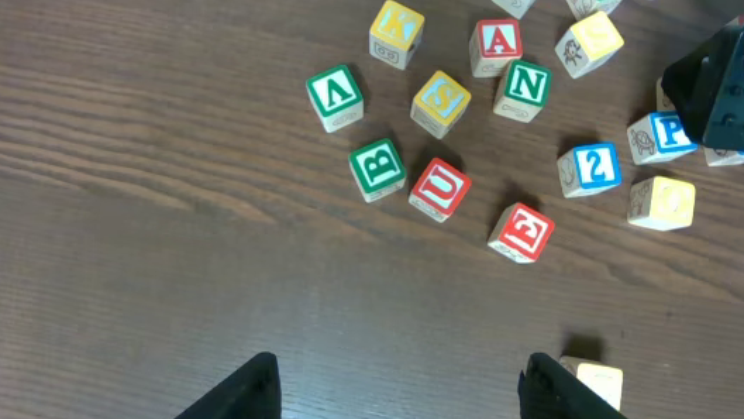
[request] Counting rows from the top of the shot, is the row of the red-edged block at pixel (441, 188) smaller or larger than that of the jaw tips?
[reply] smaller
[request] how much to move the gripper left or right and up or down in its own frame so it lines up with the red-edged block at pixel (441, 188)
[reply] right 3.0 cm and down 4.3 cm
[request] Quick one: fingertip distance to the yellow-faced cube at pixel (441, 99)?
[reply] about 24.6 cm
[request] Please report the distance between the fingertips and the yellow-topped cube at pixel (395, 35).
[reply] about 27.2 cm
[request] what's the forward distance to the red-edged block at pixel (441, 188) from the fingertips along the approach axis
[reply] about 20.9 cm
